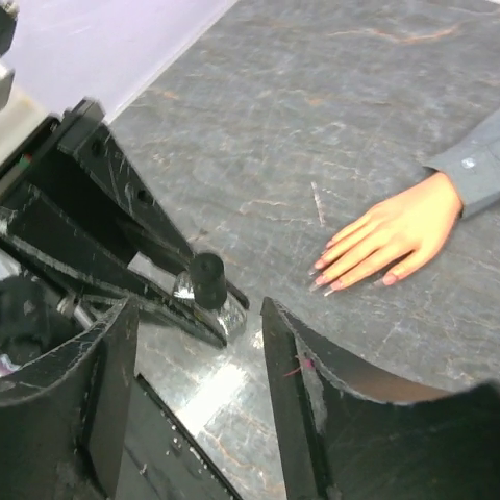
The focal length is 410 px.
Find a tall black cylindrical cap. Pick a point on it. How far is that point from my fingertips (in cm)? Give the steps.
Where the fingertips would meet: pixel (200, 308), depth: about 14.9 cm
Tall black cylindrical cap: pixel (205, 268), depth: about 16.5 cm
Ahead = object depth - fingertip depth = 16.5 - 14.9 = 1.6 cm
Right of the fingertips: about 0.2 cm
Down from the fingertips: about -1.4 cm
Straight-line distance = sqrt(ahead^2 + right^2 + down^2) = sqrt(1.6^2 + 0.2^2 + (-1.4)^2) = 2.1 cm
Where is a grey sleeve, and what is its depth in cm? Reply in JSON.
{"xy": [495, 160], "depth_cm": 43.1}
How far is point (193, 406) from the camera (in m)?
0.473
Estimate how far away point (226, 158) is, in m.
0.595
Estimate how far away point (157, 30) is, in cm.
72.2
